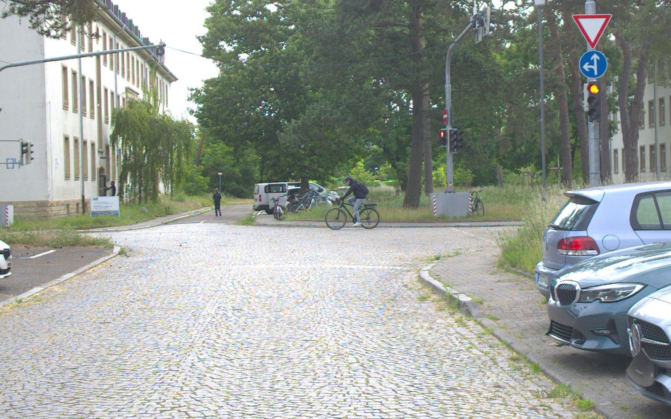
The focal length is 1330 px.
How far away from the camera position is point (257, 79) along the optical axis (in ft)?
221

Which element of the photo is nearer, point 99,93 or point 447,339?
point 447,339

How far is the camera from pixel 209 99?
71.2 m

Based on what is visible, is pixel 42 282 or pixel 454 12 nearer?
pixel 42 282

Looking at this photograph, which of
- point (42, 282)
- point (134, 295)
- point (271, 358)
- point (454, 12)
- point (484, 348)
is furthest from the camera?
point (454, 12)

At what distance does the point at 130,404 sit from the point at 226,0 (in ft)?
205

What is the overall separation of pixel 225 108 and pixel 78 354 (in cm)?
5739

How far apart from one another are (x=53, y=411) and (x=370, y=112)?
1768 inches

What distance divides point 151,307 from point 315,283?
385 cm

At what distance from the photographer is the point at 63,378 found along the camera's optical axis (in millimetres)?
10695

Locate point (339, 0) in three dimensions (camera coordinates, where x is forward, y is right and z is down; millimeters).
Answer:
(57452, 182, -9017)

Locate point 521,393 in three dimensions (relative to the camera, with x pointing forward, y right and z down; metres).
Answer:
(10.09, 1.41, 1.39)

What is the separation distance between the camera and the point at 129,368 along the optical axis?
11144 mm

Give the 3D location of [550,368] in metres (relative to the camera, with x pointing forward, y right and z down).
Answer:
(11.10, 1.79, 1.32)

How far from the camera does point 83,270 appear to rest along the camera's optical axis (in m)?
26.0

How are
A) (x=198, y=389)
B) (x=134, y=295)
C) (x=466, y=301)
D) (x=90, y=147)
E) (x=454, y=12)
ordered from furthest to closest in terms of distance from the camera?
(x=90, y=147), (x=454, y=12), (x=134, y=295), (x=466, y=301), (x=198, y=389)

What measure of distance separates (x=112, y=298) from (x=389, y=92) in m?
38.3

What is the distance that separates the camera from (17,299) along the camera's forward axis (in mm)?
19565

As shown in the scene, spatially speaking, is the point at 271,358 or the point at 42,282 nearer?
the point at 271,358

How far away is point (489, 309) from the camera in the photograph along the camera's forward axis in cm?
1562

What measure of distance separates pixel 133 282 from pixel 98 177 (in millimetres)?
51272

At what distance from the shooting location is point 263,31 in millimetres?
69759

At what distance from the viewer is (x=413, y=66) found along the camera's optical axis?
2150 inches
